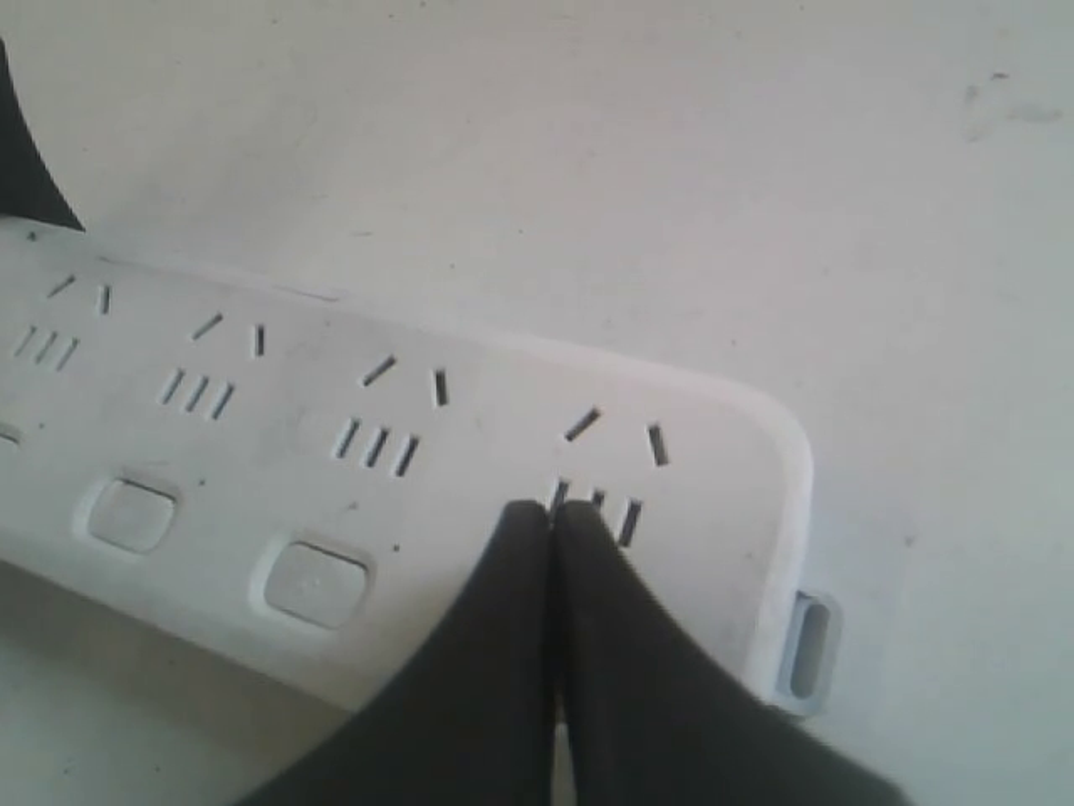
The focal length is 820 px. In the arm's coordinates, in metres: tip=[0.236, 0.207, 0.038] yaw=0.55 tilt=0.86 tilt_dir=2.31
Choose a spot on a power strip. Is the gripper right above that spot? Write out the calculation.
Power strip: pixel (271, 471)
Where the gripper would land: (567, 625)
Offset right in the picture ≈ -0.044 m
Offset up in the picture ≈ 0.020 m
Picture right, in the arm's axes = (cos(yaw), sin(yaw)) = (cos(0.55), sin(0.55)) = (0.853, 0.523)
Picture up, in the arm's axes = (-sin(yaw), cos(yaw)) = (-0.523, 0.853)
Move = offset right × picture right + offset up × picture up = -0.044 × (0.853, 0.523) + 0.020 × (-0.523, 0.853) = (-0.048, -0.006) m
New position = tip + move = (0.236, 0.207) + (-0.048, -0.006) = (0.188, 0.201) m
Distance to move = √((-0.048)² + (-0.006)²) = 0.048 m
Lined up (within 0.02 m)? 0.048 ≥ 0.02, so no
